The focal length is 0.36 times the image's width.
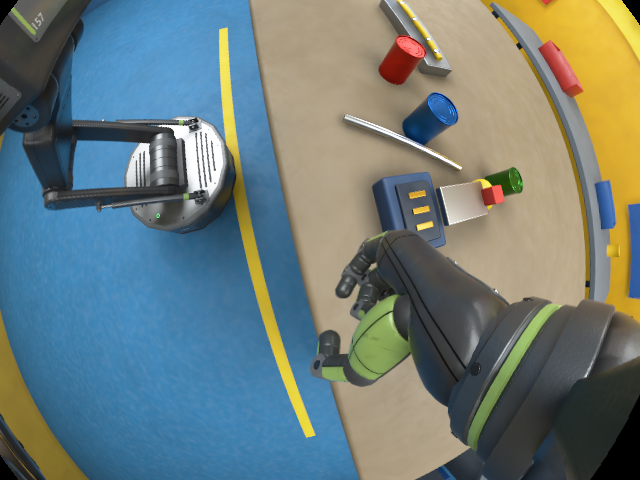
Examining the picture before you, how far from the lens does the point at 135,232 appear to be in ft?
3.19

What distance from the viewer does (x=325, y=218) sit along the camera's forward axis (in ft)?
1.12

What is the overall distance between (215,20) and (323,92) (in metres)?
1.76

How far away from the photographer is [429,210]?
0.31 meters

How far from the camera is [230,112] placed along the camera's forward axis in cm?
107.1

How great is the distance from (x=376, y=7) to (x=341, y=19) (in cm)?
15.2

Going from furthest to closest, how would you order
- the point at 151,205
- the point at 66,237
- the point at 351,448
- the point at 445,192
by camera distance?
1. the point at 66,237
2. the point at 151,205
3. the point at 351,448
4. the point at 445,192

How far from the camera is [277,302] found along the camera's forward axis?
1.09 m

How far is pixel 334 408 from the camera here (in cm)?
111.0

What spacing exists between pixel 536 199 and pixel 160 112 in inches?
69.60

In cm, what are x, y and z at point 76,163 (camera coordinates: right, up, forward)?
(-164.7, 51.7, 88.2)

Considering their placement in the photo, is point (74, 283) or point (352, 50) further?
point (74, 283)

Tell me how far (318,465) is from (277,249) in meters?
1.54

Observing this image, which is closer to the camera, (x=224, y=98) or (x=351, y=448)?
(x=351, y=448)

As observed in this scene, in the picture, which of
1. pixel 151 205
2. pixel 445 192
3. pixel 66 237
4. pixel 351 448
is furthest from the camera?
pixel 66 237

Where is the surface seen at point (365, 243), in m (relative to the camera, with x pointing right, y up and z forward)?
(0.035, -0.003, 0.179)

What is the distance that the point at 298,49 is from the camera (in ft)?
1.13

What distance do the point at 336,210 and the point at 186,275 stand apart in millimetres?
987

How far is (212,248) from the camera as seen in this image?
1044 mm

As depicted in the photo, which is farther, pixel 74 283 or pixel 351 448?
pixel 74 283

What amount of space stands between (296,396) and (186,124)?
56.29 inches

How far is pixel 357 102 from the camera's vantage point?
1.174ft

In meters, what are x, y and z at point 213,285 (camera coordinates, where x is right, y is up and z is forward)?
(-0.520, -0.222, 1.038)
